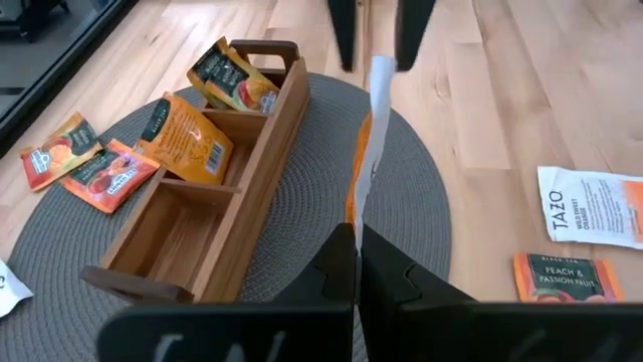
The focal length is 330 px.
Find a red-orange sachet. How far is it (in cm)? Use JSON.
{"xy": [557, 280], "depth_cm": 21.7}
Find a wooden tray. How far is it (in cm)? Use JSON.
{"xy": [177, 256], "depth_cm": 25.2}
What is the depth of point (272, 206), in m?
0.27
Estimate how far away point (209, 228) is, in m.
0.26
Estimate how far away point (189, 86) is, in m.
0.38
